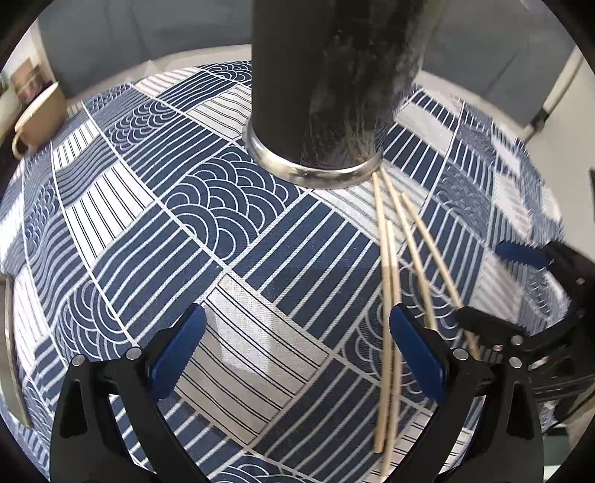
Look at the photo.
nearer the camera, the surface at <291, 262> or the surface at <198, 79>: The surface at <291, 262>
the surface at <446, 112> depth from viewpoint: 248 millimeters
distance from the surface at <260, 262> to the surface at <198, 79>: 245 millimeters
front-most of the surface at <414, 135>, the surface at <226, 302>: The surface at <226, 302>
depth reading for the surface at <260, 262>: 129 millimeters
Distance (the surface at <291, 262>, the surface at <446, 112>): 327 millimeters
